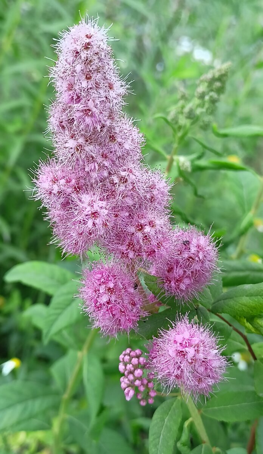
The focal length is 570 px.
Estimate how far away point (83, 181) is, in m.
0.199
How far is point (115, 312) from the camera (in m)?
0.195
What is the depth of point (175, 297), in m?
0.204
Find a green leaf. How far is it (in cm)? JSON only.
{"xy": [93, 383], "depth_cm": 29.1}
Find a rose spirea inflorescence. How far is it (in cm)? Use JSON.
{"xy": [110, 190], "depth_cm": 19.7}
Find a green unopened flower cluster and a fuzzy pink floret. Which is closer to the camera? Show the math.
Green unopened flower cluster: pixel (201, 100), depth ≈ 26.2 cm
Fuzzy pink floret: pixel (187, 358), depth ≈ 18.6 cm
Comparison: 18.6 < 26.2
Closer to the camera: fuzzy pink floret
